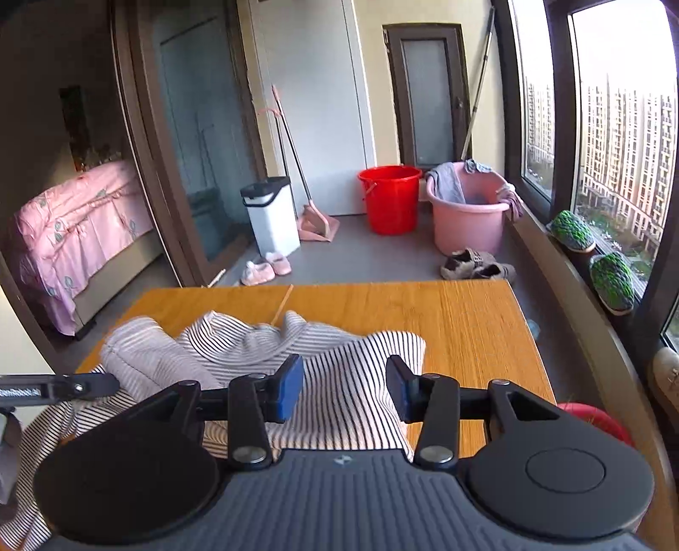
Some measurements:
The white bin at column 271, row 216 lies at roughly 1.46m from the camera.
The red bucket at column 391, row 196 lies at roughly 1.54m from the camera.
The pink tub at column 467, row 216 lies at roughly 1.23m from the camera.
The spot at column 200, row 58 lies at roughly 1.39m from the camera.
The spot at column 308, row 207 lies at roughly 1.76m from the camera.
